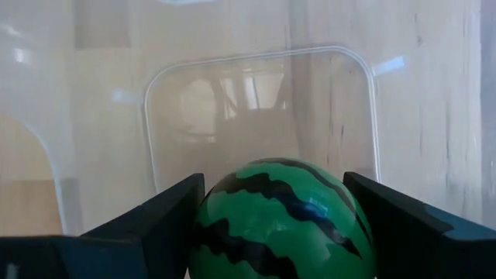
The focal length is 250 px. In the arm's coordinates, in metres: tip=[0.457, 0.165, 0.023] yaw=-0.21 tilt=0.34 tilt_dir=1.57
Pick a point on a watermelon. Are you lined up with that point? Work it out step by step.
Watermelon: at (283, 213)
Spot straight below the gripper: (276, 184)
Gap right in the picture: about 0.000 m
Gap up in the picture: about 0.001 m
Picture right, in the arm's axes = (cos(yaw), sin(yaw)) = (cos(-0.21), sin(-0.21)) = (0.978, -0.208)
Picture up, in the arm's axes = (-sin(yaw), cos(yaw)) = (0.208, 0.978)
Move = gap right * picture right + gap up * picture up = 0.000 * (0.978, -0.208) + 0.001 * (0.208, 0.978) = (0.000, 0.001) m
New position = tip + move = (0.457, 0.165) + (0.000, 0.001) = (0.457, 0.166) m
Length of the move = sqrt(0.000^2 + 0.001^2) = 0.001 m
Lined up (within 0.02 m)? 0.001 < 0.02, so yes
